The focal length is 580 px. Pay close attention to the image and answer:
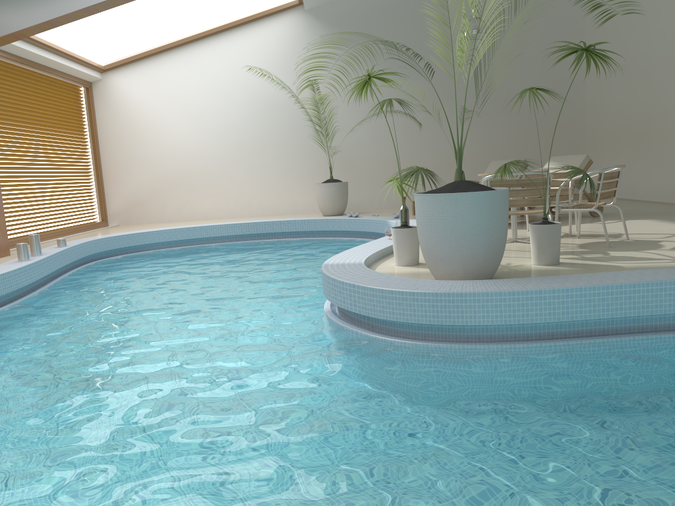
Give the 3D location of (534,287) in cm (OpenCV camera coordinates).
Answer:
(117, 20, 346)

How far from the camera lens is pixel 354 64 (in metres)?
12.1

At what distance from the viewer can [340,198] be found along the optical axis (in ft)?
37.0

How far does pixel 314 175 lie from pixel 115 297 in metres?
7.10

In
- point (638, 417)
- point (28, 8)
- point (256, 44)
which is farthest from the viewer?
point (256, 44)

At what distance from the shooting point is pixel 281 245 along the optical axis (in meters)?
9.29

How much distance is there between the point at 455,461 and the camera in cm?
216

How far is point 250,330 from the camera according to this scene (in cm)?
421

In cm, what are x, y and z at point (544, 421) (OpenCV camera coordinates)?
(87, 70, 245)

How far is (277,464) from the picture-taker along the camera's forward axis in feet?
7.29

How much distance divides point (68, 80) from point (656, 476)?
462 inches

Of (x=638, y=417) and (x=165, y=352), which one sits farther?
(x=165, y=352)

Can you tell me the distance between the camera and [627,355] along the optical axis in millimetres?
3183

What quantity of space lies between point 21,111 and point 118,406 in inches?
346

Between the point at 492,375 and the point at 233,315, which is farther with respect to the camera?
the point at 233,315

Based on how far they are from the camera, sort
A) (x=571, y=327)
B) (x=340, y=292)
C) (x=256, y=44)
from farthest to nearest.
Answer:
(x=256, y=44), (x=340, y=292), (x=571, y=327)

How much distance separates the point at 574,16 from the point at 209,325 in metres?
10.9

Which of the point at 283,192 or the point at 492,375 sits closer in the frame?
the point at 492,375

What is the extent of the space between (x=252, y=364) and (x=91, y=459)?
1.20 metres

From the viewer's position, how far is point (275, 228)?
1012cm

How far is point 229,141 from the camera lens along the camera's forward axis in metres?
12.3

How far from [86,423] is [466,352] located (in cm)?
205

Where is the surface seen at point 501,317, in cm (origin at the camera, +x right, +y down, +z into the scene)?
(97, 38, 346)
